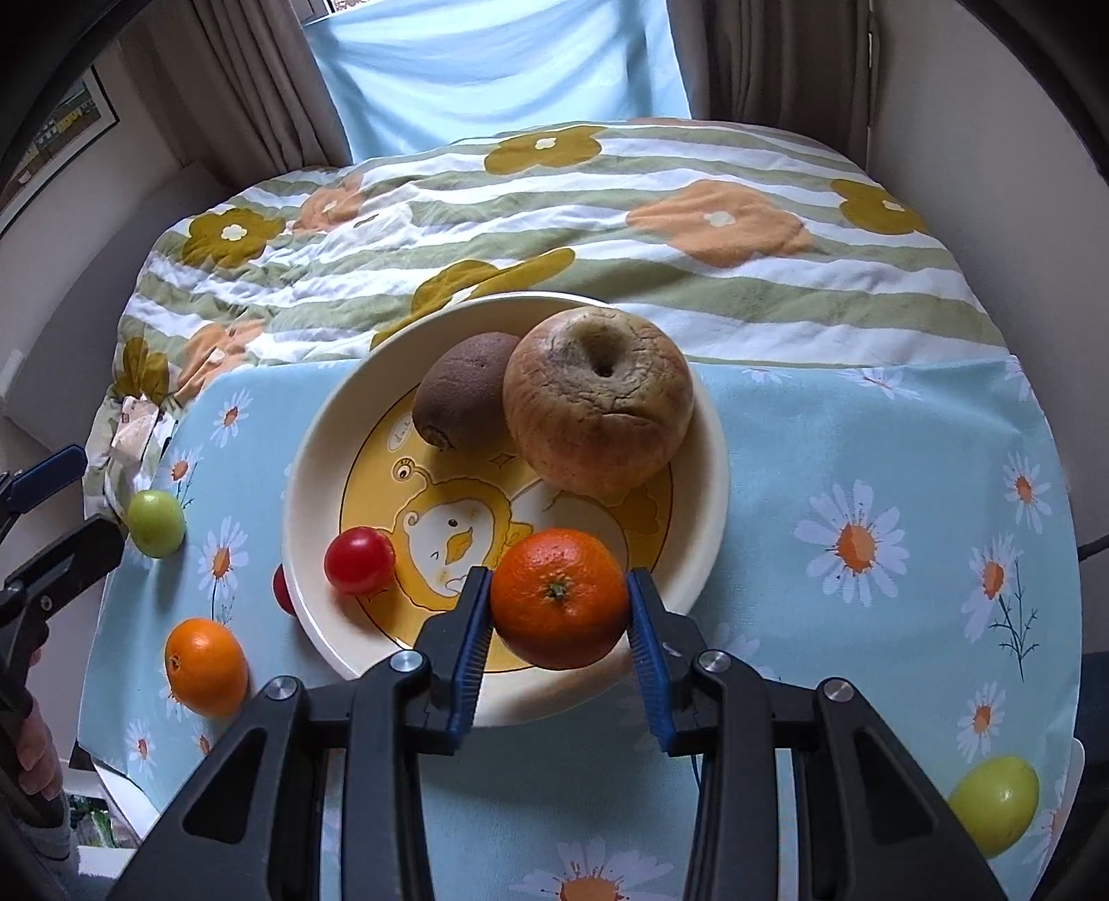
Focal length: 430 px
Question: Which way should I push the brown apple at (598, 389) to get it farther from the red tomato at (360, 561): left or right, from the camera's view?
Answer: Right

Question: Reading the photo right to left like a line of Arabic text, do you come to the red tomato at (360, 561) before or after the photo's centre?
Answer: After

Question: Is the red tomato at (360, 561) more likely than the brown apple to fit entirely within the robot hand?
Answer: Yes

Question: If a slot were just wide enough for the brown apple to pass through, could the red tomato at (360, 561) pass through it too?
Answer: Yes

